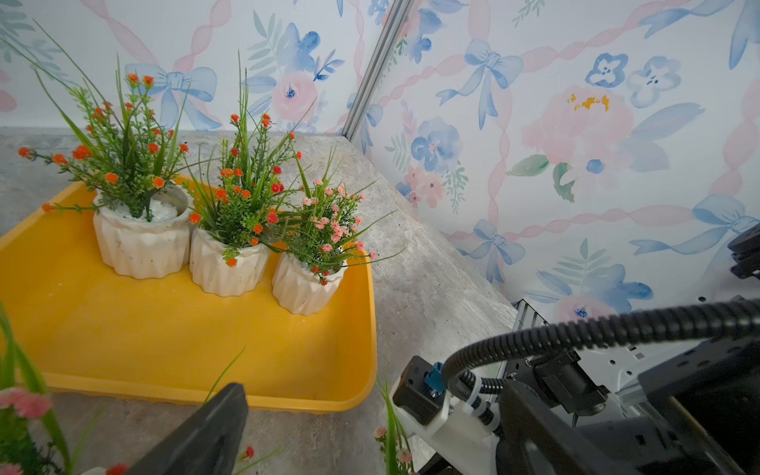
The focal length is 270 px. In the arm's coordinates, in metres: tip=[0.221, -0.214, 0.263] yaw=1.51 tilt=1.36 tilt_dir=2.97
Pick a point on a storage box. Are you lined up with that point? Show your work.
Storage box: pixel (164, 329)
Spot straight below the gripper: below the picture
Error right in the picture ≈ -0.136 m
Error up in the picture ≈ 0.121 m
Picture right, in the arm's axes = (cos(yaw), sin(yaw)) = (cos(1.51), sin(1.51)) = (0.061, 0.998)
Picture up, in the arm's axes = (-sin(yaw), cos(yaw)) = (-0.998, 0.061)
Move = error right * picture right + error up * picture up = -0.136 * (0.061, 0.998) + 0.121 * (-0.998, 0.061) = (-0.129, -0.128) m
Target = tip + move = (0.221, -0.214) + (-0.129, -0.128) = (0.092, -0.342) m
Distance to move = sqrt((-0.129)^2 + (-0.128)^2) = 0.182 m
Lined up (within 0.02 m)? 0.182 >= 0.02, so no
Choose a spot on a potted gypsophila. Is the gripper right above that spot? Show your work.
Potted gypsophila: pixel (142, 246)
Spot straight below the gripper: below the picture
Error right in the picture ≈ -0.183 m
Error up in the picture ≈ 0.170 m
Picture right, in the arm's axes = (cos(yaw), sin(yaw)) = (cos(1.51), sin(1.51)) = (0.061, 0.998)
Picture up, in the arm's axes = (-sin(yaw), cos(yaw)) = (-0.998, 0.061)
Move = error right * picture right + error up * picture up = -0.183 * (0.061, 0.998) + 0.170 * (-0.998, 0.061) = (-0.181, -0.172) m
Target = tip + move = (0.221, -0.214) + (-0.181, -0.172) = (0.040, -0.386) m
Distance to move = sqrt((-0.181)^2 + (-0.172)^2) = 0.250 m
Lined up (within 0.02 m)? 0.250 >= 0.02, so no
